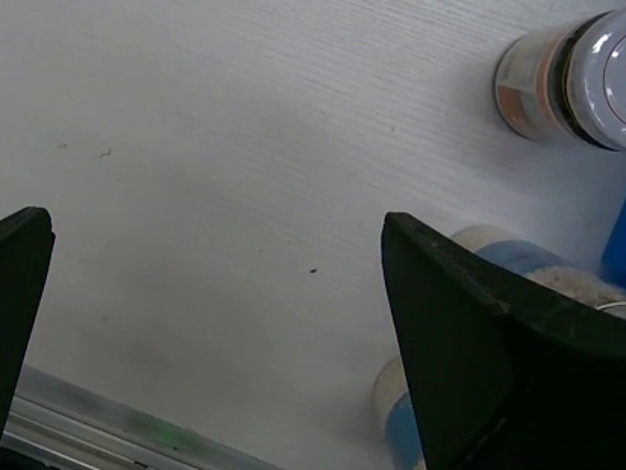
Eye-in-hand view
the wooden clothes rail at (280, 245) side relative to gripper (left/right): Not in view.
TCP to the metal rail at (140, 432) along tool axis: 0.7 in.
